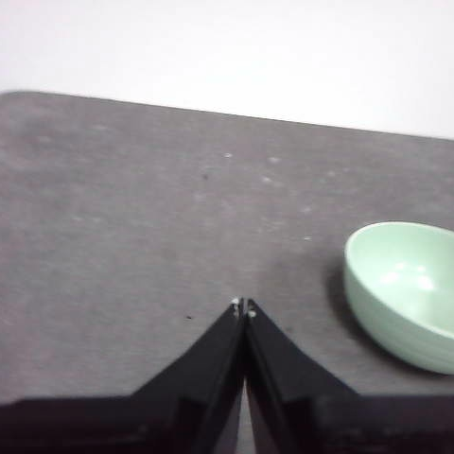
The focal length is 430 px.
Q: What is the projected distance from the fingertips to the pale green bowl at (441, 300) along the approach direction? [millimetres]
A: Approximately 200 millimetres.
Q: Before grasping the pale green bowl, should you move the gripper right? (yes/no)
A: Yes.
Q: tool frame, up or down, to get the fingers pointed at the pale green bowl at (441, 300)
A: Down.
